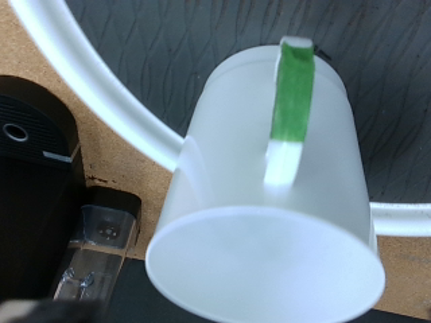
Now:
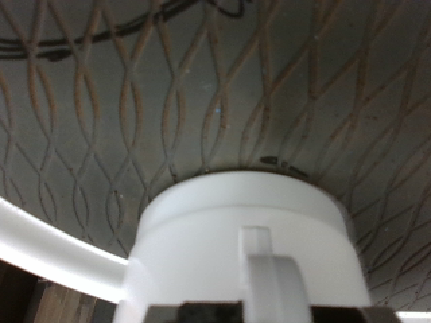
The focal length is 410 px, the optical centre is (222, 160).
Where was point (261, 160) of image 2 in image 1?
hidden
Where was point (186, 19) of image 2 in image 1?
out of view
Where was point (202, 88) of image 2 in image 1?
out of view
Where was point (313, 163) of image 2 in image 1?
[335, 47]
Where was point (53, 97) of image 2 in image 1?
out of view
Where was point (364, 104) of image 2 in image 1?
out of view
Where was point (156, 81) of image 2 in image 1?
out of view
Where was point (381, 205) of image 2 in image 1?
[380, 87]
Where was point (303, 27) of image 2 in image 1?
out of view
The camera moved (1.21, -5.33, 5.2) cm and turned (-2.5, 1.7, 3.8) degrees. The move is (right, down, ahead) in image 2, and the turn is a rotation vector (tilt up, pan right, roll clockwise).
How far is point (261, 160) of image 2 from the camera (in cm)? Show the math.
Match in image 1: hidden, so can't triangulate
Depth ≈ 10.6 cm
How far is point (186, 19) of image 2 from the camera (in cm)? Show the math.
Match in image 1: out of view, so can't triangulate
Depth ≈ 7.6 cm
